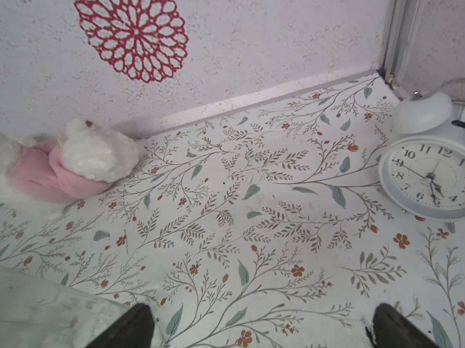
fingers to the alarm clock forward along the approach axis: 13.8 cm
the alarm clock sideways correction: 17.5 cm right
the alarm clock vertical offset from gripper line, tool frame: 2.2 cm up
